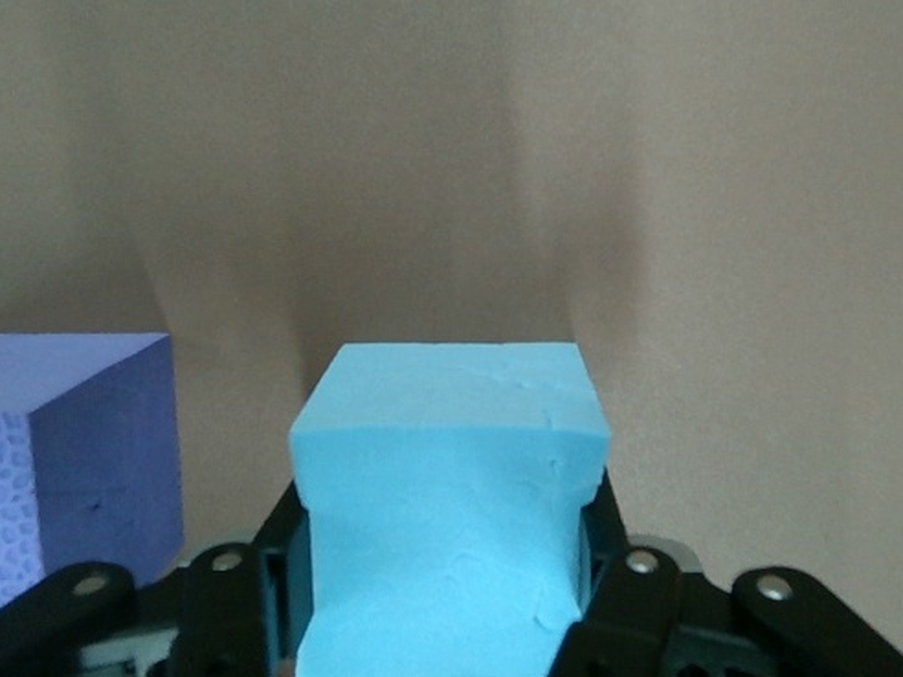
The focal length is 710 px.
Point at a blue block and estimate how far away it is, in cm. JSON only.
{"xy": [448, 463], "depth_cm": 13.7}
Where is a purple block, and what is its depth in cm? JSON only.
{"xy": [41, 435], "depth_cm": 13.1}
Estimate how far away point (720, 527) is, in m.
0.195
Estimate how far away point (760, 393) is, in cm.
19.1
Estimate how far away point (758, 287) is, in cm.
18.7
